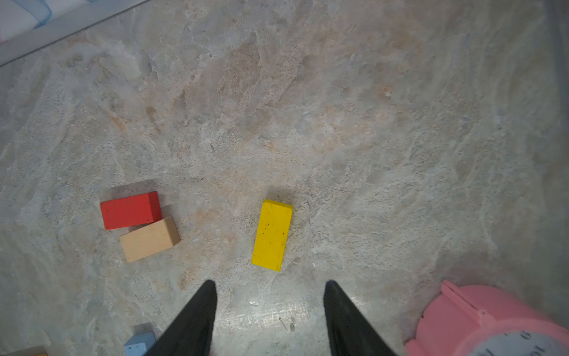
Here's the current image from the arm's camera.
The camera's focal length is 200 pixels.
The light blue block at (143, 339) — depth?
229 mm.

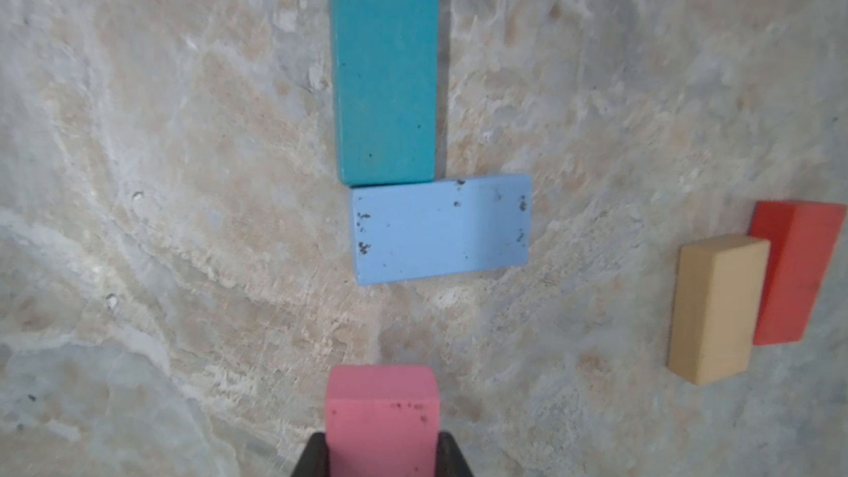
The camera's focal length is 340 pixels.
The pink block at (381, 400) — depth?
85 mm.

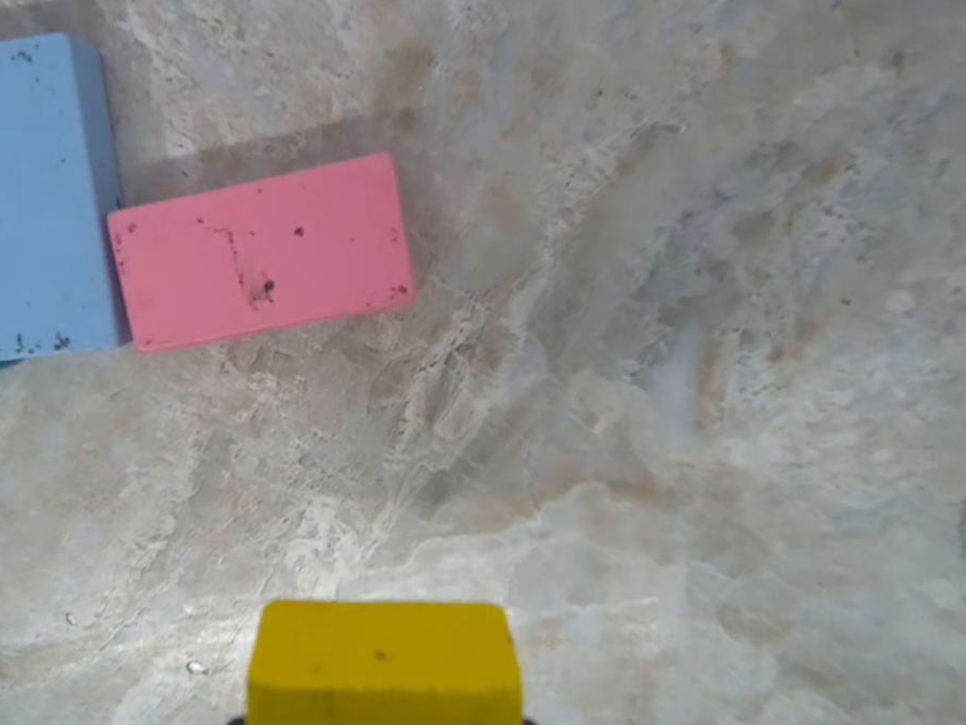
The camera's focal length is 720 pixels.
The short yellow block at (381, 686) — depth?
76 mm.

